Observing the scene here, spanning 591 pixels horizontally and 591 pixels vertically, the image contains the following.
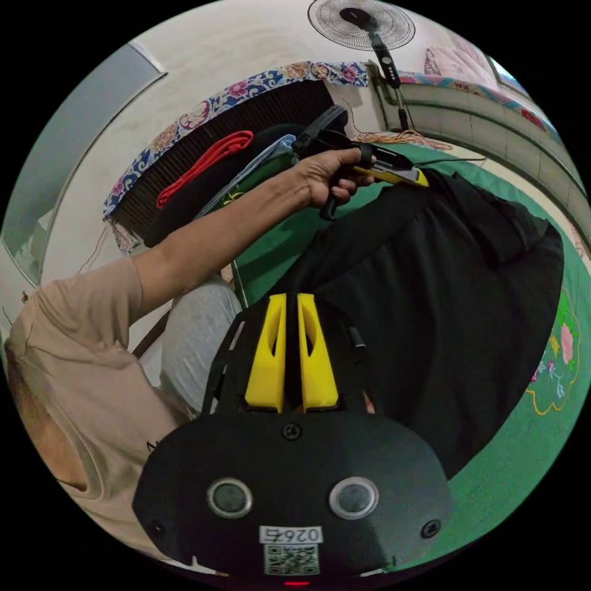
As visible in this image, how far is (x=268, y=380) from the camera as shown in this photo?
0.066m

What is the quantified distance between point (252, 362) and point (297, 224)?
37.6 centimetres

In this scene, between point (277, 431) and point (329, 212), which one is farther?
point (329, 212)

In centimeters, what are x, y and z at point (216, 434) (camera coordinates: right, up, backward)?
(-2.5, -4.3, -4.2)

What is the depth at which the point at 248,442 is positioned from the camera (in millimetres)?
41

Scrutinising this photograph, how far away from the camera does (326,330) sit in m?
0.088

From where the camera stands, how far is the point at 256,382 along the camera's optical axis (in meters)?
0.065

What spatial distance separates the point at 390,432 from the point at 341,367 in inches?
1.34

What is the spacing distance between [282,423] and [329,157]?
0.261m

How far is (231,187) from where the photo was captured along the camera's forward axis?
378mm

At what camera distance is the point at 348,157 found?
0.177 m

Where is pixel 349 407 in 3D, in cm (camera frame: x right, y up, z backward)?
(2.0, -4.1, -5.6)

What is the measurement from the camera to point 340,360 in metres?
0.073

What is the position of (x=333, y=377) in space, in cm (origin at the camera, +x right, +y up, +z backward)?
(1.6, -3.2, -6.7)

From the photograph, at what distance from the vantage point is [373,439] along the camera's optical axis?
1.55 inches

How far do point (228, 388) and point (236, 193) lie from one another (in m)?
0.480

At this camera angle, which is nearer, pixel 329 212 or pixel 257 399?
pixel 257 399

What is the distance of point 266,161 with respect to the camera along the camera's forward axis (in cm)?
35.4

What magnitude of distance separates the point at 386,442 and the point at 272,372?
0.051 metres
